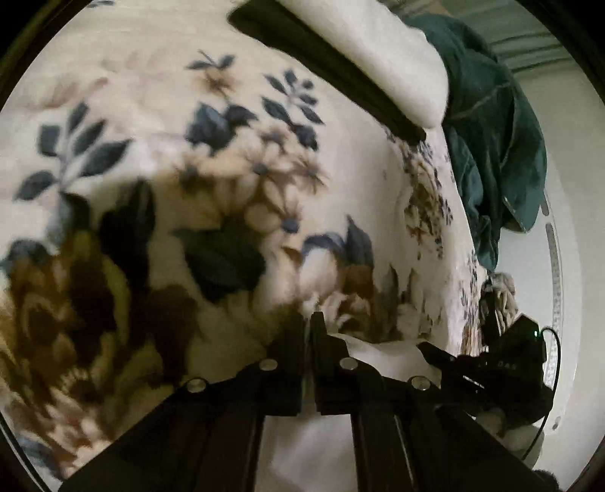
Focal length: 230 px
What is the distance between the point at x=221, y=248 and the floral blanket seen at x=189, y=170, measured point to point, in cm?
approximately 5.2 centimetres
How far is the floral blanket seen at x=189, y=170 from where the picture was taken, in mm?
approximately 120 millimetres
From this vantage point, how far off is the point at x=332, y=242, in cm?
approximately 18.8 centimetres
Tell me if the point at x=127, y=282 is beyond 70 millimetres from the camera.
yes
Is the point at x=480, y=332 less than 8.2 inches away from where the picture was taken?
no
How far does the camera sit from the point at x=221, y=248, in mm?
approximately 129 millimetres
